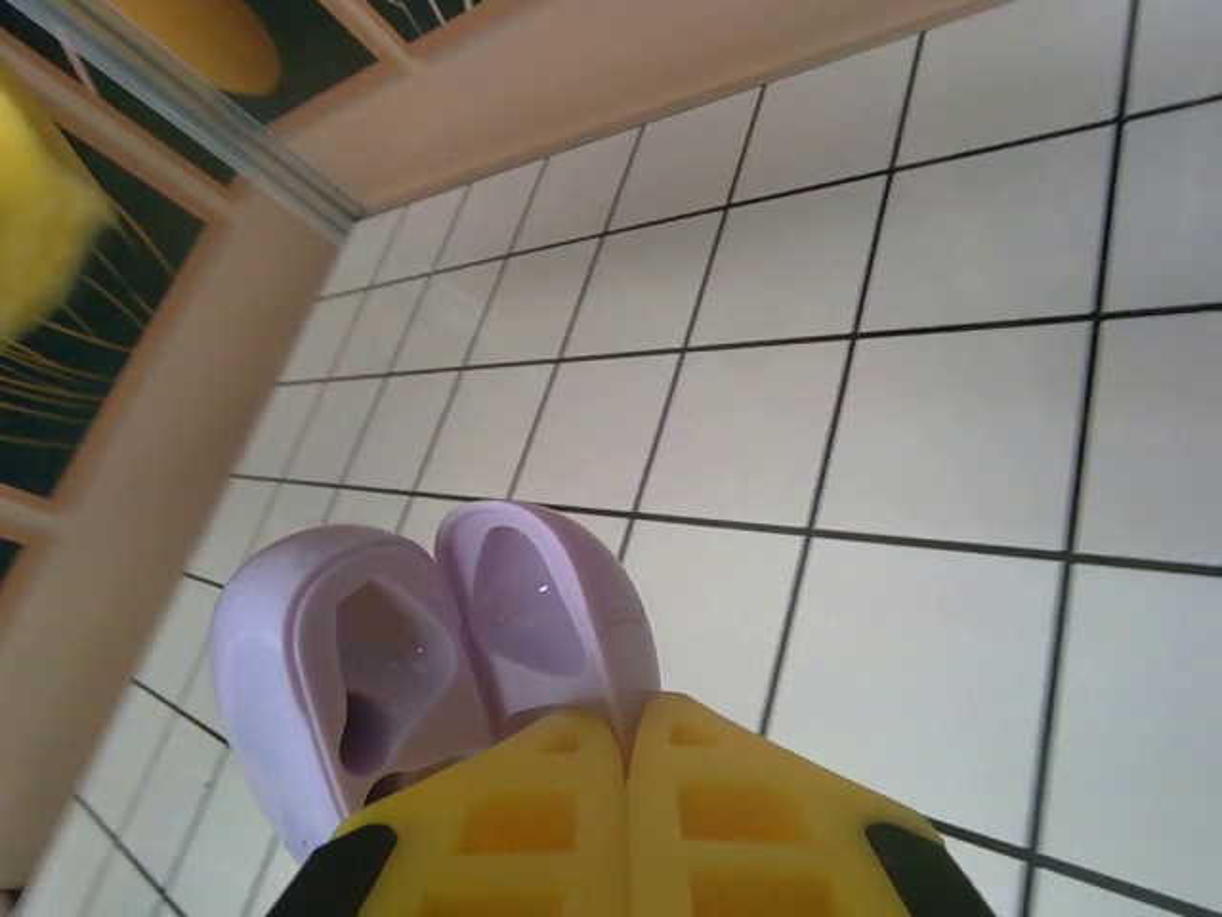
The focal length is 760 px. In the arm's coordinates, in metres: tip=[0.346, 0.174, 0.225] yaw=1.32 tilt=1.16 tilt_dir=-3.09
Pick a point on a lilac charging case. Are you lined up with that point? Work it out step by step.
Lilac charging case: at (375, 663)
Spot straight below the gripper: (627, 744)
Offset right in the picture ≈ -0.014 m
Offset up in the picture ≈ 0.005 m
Picture right, in the arm's axes = (cos(yaw), sin(yaw)) = (cos(1.32), sin(1.32)) = (0.248, 0.969)
Picture up, in the arm's axes = (-sin(yaw), cos(yaw)) = (-0.969, 0.248)
Move = offset right * picture right + offset up * picture up = -0.014 * (0.248, 0.969) + 0.005 * (-0.969, 0.248) = (-0.008, -0.012) m
New position = tip + move = (0.346, 0.174) + (-0.008, -0.012) = (0.338, 0.162) m
Distance to move = sqrt((-0.008)^2 + (-0.012)^2) = 0.014 m
Lined up (within 0.02 m)? 0.014 < 0.02, so yes
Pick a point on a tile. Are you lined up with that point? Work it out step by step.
Tile: at (919, 648)
Spot straight below the gripper: (627, 744)
Offset right in the picture ≈ -0.010 m, ignoring height (the point only appears right of the landing spot because of the viewpoint)
Offset up in the picture ≈ 0.079 m
Picture right, in the arm's axes = (cos(yaw), sin(yaw)) = (cos(1.32), sin(1.32)) = (0.248, 0.969)
Picture up, in the arm's axes = (-sin(yaw), cos(yaw)) = (-0.969, 0.248)
Move = offset right * picture right + offset up * picture up = -0.010 * (0.248, 0.969) + 0.079 * (-0.969, 0.248) = (-0.079, 0.010) m
New position = tip + move = (0.346, 0.174) + (-0.079, 0.010) = (0.267, 0.184) m
Distance to move = sqrt((-0.079)^2 + 0.010^2) = 0.080 m
Lined up (within 0.02 m)? 0.080 >= 0.02, so no
